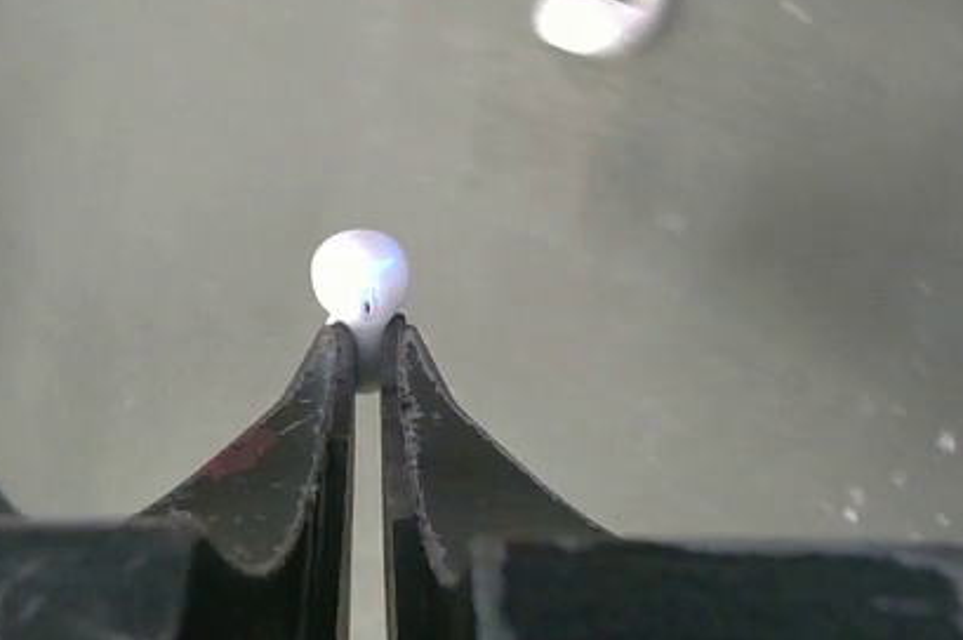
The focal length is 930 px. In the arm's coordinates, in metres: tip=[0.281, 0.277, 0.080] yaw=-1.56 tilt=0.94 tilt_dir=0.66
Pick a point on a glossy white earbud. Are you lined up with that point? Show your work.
Glossy white earbud: at (582, 22)
Where the gripper would land if lowered straight down: (594, 265)
Error right in the image ≈ 0.002 m
Error up in the image ≈ 0.053 m
Image right, in the arm's axes = (cos(yaw), sin(yaw)) = (cos(-1.56), sin(-1.56)) = (0.011, -1.000)
Image up, in the arm's axes = (-sin(yaw), cos(yaw)) = (1.000, 0.011)
Move = error right × image right + error up × image up = 0.002 × (0.011, -1.000) + 0.053 × (1.000, 0.011) = (0.053, -0.001) m
Target = tip + move = (0.281, 0.277) + (0.053, -0.001) = (0.334, 0.276) m
Distance to move = √(0.053² + (-0.001)²) = 0.053 m
Lined up (within 0.02 m)? 0.053 ≥ 0.02, so no
